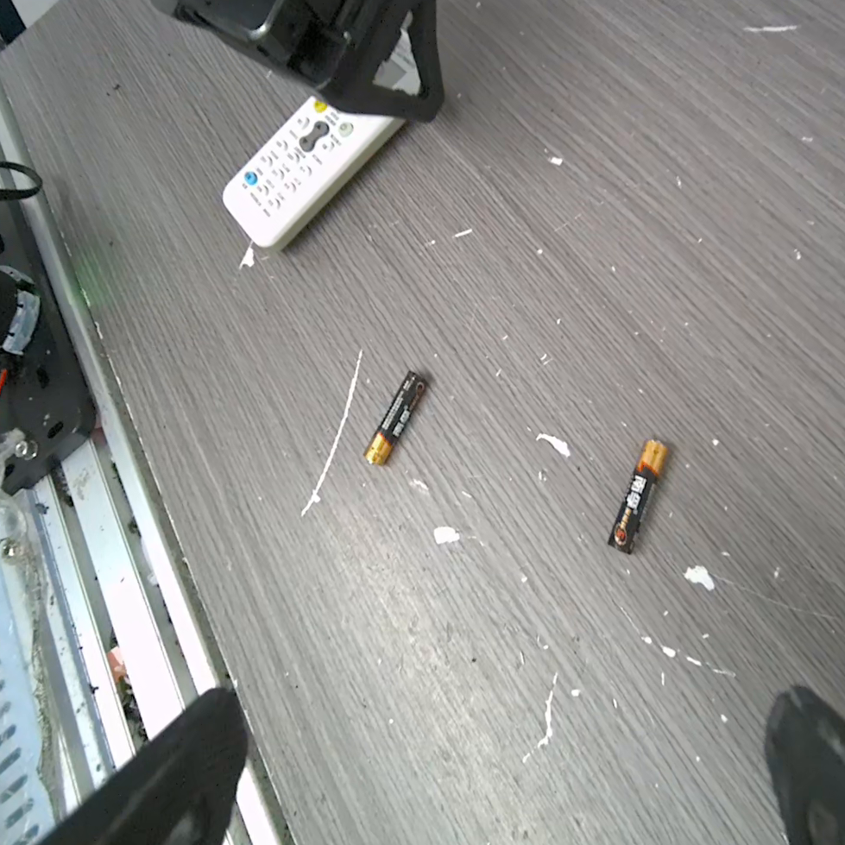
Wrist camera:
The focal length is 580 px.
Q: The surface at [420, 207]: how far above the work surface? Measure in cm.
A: 0.0
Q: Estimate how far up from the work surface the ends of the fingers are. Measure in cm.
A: 14.4
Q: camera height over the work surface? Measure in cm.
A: 24.5
